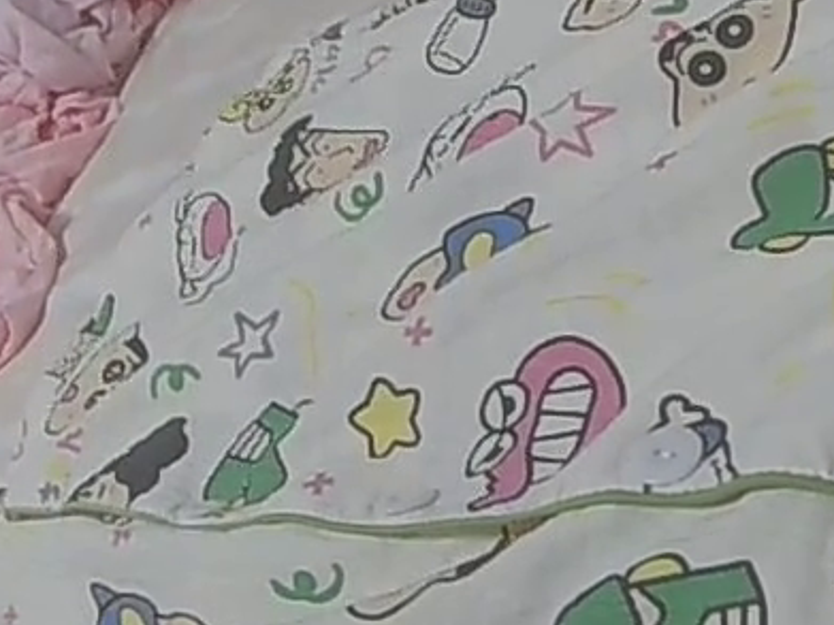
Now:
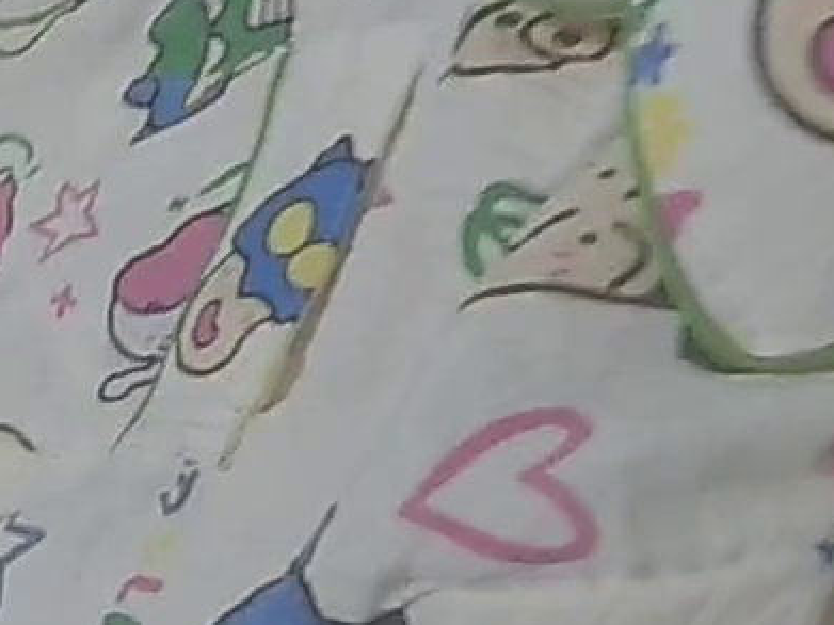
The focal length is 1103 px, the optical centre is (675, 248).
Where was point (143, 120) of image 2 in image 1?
out of view
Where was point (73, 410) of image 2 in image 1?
out of view
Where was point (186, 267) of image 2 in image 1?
out of view
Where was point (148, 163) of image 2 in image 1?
out of view
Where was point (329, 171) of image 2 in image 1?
out of view
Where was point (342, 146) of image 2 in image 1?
out of view
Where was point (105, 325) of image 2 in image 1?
out of view
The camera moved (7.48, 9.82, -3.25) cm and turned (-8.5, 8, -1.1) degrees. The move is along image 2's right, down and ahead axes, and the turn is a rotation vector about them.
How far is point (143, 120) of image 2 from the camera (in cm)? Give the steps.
Match in image 1: out of view, so can't triangulate
Estimated depth ~ 24.4 cm
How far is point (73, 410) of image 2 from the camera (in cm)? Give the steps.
Match in image 1: out of view, so can't triangulate
Estimated depth ~ 20.1 cm
